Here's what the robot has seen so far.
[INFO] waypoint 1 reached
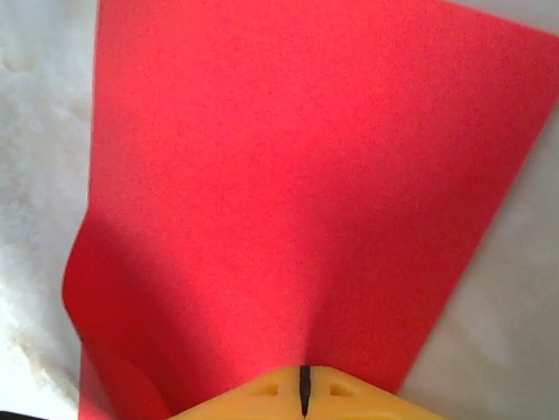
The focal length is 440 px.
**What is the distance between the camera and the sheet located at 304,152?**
About 7.9 centimetres.

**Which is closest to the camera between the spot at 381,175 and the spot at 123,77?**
That would be the spot at 381,175.

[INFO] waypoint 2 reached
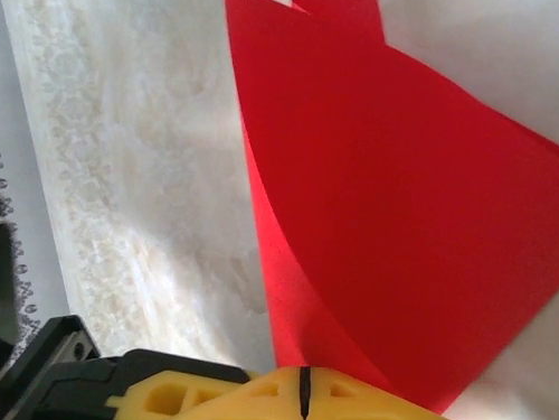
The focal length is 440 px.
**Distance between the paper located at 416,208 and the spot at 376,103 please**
approx 2.2 centimetres

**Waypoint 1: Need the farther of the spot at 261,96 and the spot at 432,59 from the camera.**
I think the spot at 261,96.

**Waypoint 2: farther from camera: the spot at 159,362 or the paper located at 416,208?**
The spot at 159,362 is further away.

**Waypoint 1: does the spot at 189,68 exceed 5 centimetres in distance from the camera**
yes

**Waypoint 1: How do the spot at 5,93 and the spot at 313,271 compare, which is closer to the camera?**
The spot at 313,271, by the look of it.

